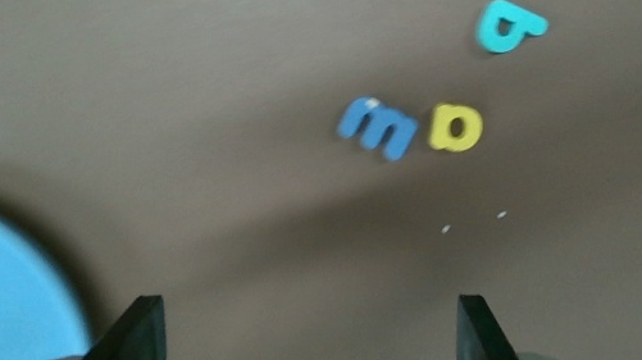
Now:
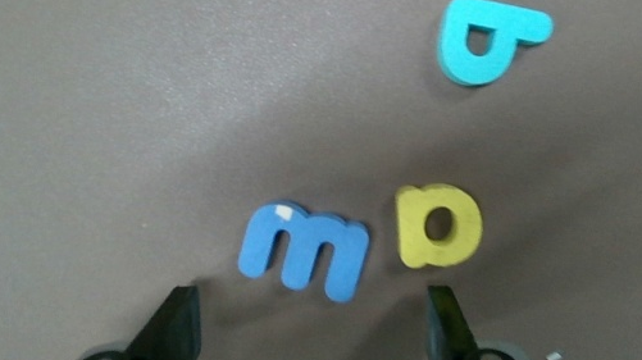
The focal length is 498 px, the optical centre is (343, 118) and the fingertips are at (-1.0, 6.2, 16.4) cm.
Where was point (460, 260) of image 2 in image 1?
[464, 149]
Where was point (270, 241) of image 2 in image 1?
[359, 118]
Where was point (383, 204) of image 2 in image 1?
[428, 110]
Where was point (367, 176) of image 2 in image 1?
[422, 92]
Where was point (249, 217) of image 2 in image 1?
[348, 103]
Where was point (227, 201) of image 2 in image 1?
[337, 91]
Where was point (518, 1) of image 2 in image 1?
[530, 9]
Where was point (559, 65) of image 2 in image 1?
[545, 50]
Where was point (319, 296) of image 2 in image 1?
[380, 155]
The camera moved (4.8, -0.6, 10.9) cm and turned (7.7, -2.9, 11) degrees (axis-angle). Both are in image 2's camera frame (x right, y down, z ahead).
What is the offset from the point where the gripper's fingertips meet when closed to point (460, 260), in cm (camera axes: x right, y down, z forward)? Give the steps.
Match in image 1: (464, 149)
Lens distortion: small
Corrected for the turn = (464, 149) rotated by (-7.7, 2.9, -11) degrees = (503, 191)
Parallax in y = 191 - 260 = -69 px
Pixels from centre = 191 - 118 = 73 px
Depth = (focal length * move down - pixels from centre * move ahead) / parallax = (498 * (-0.6) - 73 * 10.9) / (-69) = (-298.8 - 795.7) / (-69) = -1094.5 / (-69) = 15.9 cm
Right of the camera = (x - centre x) * depth / focal length = (460 - 343) * 15.9 / 498 = 3.7 cm
Down from the camera = (y - centre y) * depth / focal length = (260 - 118) * 15.9 / 498 = 4.5 cm
From the fingertips = (right, down, depth) - fingertips = (3.7, 4.5, 15.9) - (-1.0, 6.2, 16.4) = (4.7, -1.7, -0.5) cm
Between the fingers? maybe
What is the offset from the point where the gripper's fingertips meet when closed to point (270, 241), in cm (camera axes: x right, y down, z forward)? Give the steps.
Match in image 1: (359, 118)
Lens distortion: small
Corrected for the turn = (359, 118) rotated by (-7.7, 2.9, -11) degrees = (391, 179)
Parallax in x = 391 - 270 = 121 px
Pixels from centre = 391 - 343 = 48 px
Depth = (focal length * move right - pixels from centre * move ahead) / parallax = (498 * 4.8 - 48 * 10.9) / 121 = (2390.4 - 523.2) / 121 = 1867.2 / 121 = 15.4 cm
Right of the camera = (x - centre x) * depth / focal length = (270 - 343) * 15.4 / 498 = -2.3 cm
Down from the camera = (y - centre y) * depth / focal length = (241 - 118) * 15.4 / 498 = 3.8 cm
From the fingertips = (right, down, depth) - fingertips = (-2.3, 3.8, 15.4) - (-1.0, 6.2, 16.4) = (-1.3, -2.4, -1.0) cm
Between the fingers? no
